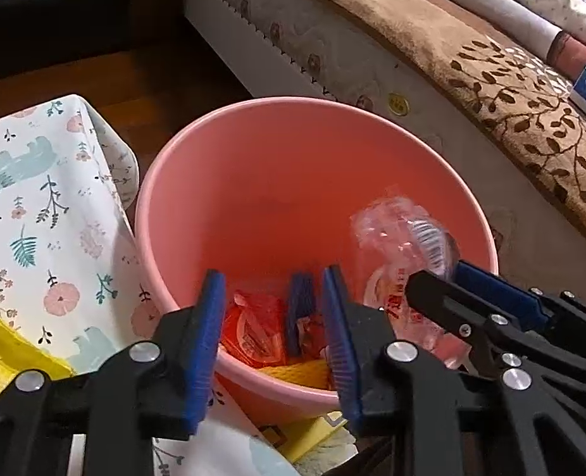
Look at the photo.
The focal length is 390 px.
Does the gap between the lens and the spot at pixel column 249, row 373 exceed 350 millimetres? -> nope
Tell which is farther away: the spot at pixel column 274, row 118 or the spot at pixel column 147, row 253. -> spot at pixel column 274, row 118
Check: the spot at pixel column 193, row 354 nearer than 47 millimetres to camera? -> nope
Camera-wise, the spot at pixel column 274, row 285 or the spot at pixel column 335, row 163, which is closer? -> spot at pixel column 335, row 163
What distance is the spot at pixel column 505, row 361 from the camera at in mm? Digits only. -> 97
